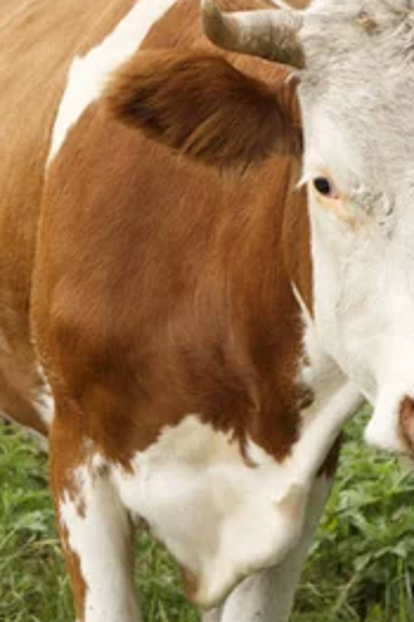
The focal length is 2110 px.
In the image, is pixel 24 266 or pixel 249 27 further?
pixel 24 266

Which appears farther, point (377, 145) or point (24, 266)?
point (24, 266)

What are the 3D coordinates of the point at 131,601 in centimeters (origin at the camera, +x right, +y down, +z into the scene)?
(-14, 53, 385)

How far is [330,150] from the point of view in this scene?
312 cm

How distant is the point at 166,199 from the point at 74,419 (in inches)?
18.0

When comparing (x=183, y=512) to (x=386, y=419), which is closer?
(x=386, y=419)

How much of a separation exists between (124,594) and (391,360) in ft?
3.46

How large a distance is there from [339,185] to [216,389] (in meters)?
0.59

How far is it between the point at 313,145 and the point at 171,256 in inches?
19.4

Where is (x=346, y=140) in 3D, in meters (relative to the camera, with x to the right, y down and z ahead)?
(0.20, -0.25, 3.08)

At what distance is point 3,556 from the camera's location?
4.73 meters

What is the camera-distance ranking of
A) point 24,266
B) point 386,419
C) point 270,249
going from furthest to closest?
point 24,266 → point 270,249 → point 386,419

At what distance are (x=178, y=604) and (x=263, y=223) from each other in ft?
4.36

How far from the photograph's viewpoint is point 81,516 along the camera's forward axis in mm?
3791

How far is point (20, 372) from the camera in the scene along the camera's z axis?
4.40 m

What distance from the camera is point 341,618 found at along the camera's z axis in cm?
455

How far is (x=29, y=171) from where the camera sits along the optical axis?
4.15 m

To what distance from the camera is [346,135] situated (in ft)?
10.1

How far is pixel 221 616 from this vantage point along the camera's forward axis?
4281 millimetres

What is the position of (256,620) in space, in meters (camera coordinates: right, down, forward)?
(0.09, 0.57, 3.92)

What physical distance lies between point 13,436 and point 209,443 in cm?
184

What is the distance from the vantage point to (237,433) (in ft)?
11.8

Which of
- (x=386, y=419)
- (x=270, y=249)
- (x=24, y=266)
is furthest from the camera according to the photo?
(x=24, y=266)
